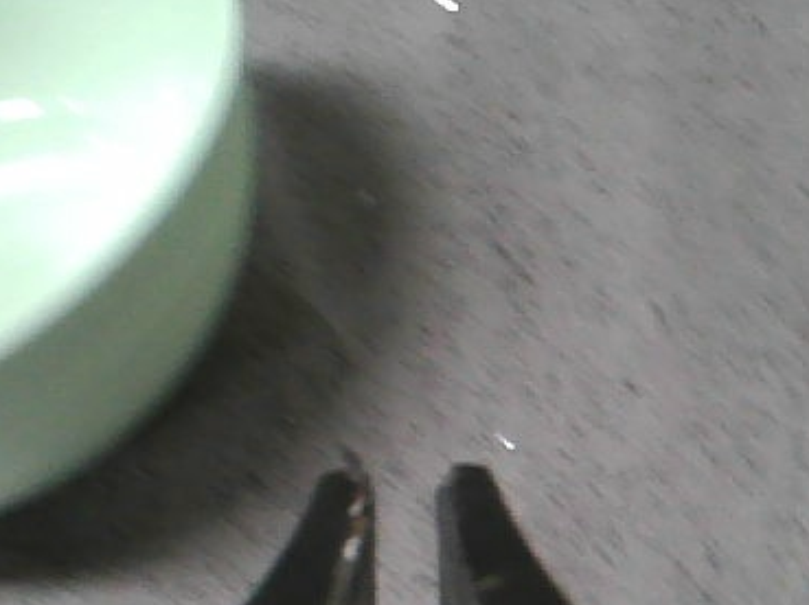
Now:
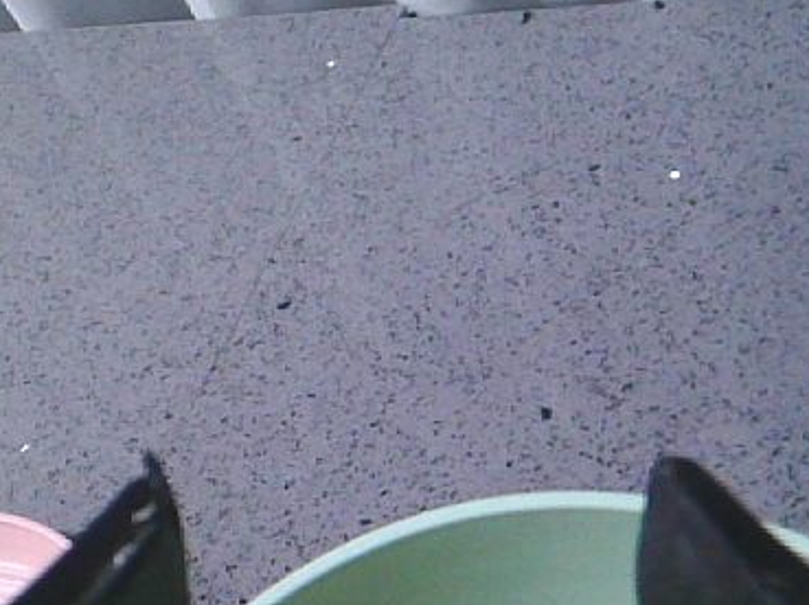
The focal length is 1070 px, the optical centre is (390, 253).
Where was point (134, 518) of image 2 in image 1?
on the gripper
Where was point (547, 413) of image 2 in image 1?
hidden
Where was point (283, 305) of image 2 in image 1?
out of view
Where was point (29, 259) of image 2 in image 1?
out of view
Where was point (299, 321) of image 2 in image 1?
out of view
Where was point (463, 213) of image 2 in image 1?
out of view
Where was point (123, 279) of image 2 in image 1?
out of view
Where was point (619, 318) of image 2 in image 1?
out of view
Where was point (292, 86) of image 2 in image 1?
out of view
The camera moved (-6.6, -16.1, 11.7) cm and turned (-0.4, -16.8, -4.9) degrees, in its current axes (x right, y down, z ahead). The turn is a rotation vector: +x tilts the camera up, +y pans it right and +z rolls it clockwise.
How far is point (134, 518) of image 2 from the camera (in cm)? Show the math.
In image 1: it moves with the camera, so can't triangulate
Depth: about 10.1 cm
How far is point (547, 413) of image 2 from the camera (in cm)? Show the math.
In image 1: hidden, so can't triangulate
Depth: about 35.9 cm
